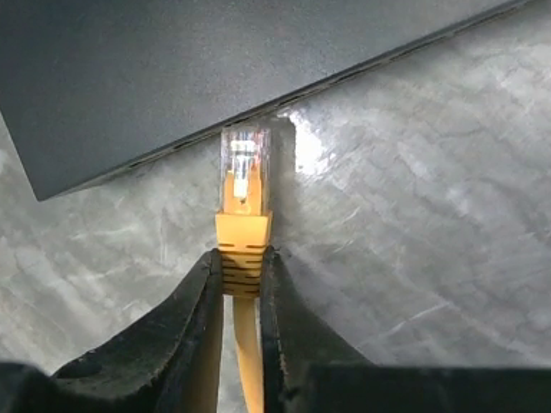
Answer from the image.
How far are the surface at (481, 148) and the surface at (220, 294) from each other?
About 7.1 cm

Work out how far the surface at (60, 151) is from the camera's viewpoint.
About 14.0 cm

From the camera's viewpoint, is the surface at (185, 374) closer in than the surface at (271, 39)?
Yep

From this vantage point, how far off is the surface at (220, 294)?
About 10.9 cm

